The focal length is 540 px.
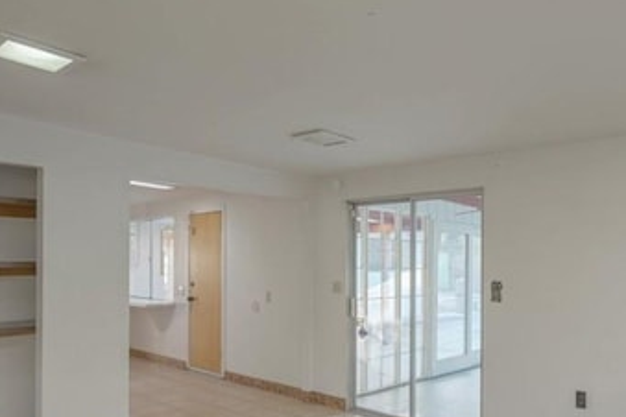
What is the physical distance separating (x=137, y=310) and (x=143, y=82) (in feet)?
20.5

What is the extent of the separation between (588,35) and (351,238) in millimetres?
3470

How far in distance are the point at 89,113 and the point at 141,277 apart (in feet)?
17.8

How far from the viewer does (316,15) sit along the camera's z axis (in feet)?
6.81

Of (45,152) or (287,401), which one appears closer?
(45,152)

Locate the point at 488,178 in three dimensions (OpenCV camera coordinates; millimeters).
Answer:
(1388, -241, 4144)

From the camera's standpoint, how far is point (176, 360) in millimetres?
7625

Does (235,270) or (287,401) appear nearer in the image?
(287,401)

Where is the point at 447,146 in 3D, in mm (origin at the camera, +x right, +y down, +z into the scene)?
(1021, -459, 4013)

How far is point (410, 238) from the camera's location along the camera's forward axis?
492 centimetres

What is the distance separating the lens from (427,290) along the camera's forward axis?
5414 mm

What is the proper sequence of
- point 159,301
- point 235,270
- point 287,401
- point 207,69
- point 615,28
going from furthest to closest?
point 159,301
point 235,270
point 287,401
point 207,69
point 615,28

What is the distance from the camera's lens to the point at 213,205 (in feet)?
23.3

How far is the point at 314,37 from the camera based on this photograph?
227cm

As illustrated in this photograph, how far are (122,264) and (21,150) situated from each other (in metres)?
0.98

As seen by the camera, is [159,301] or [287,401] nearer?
[287,401]

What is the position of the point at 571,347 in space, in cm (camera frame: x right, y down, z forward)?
(183, 98, 353)

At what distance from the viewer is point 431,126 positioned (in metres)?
3.46

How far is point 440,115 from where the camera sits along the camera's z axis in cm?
321

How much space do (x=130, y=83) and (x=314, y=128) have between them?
44.2 inches

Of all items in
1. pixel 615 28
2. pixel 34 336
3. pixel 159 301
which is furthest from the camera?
pixel 159 301

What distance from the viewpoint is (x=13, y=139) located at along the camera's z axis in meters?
3.87

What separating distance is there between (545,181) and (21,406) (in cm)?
444
